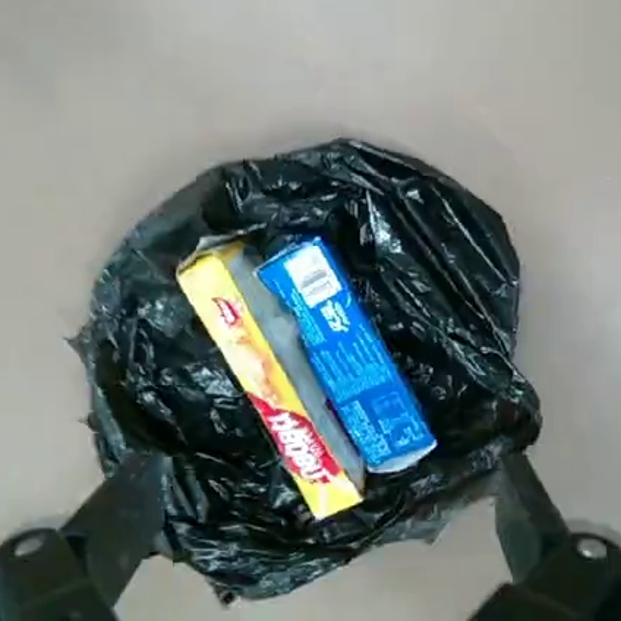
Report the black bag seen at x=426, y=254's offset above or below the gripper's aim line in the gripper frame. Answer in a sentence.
For the arm to point straight at the black bag seen at x=426, y=254, its up/down shift in the gripper's own frame is 36 mm up.
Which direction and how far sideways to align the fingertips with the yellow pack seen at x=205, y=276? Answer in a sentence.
With respect to the gripper tips, the lateral displacement of the yellow pack seen at x=205, y=276 is 95 mm left.
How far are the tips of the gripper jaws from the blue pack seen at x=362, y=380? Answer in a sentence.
From the end effector fingertips to the blue pack seen at x=362, y=380 it is 252 mm.
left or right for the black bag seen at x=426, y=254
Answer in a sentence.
Aligning the TCP with the black bag seen at x=426, y=254 requires a shift to the right.
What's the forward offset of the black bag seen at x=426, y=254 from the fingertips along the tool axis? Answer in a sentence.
The fingertips would draw even with the black bag seen at x=426, y=254 after a forward move of 250 mm.
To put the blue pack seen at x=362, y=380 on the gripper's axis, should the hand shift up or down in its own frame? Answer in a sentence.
For pointing at the blue pack seen at x=362, y=380, the required vertical shift in gripper coordinates is down.
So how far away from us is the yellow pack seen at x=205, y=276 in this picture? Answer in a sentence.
The yellow pack seen at x=205, y=276 lies at roughly 362 mm from the camera.
